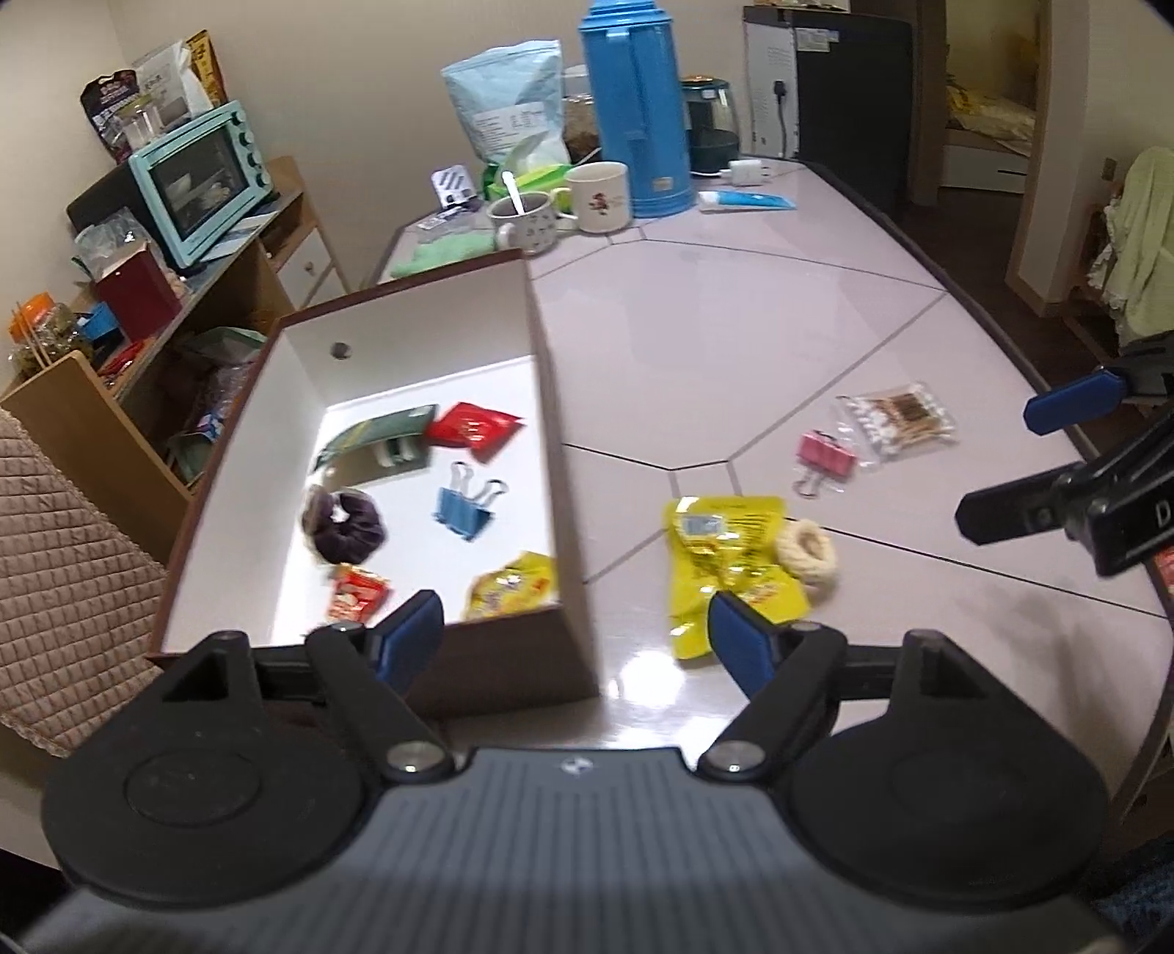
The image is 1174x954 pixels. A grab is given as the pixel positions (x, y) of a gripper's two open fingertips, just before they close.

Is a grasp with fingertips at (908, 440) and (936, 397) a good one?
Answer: No

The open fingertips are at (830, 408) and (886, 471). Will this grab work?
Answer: No

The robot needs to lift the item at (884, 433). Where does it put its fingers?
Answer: [[872, 388], [926, 459]]

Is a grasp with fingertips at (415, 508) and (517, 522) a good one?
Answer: Yes

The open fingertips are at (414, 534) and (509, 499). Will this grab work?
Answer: No

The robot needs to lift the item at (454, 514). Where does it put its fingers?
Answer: [[429, 496], [498, 540]]

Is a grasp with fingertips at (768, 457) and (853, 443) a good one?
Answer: Yes

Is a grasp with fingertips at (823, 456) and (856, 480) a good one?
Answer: No

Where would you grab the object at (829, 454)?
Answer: [[792, 446], [856, 475]]

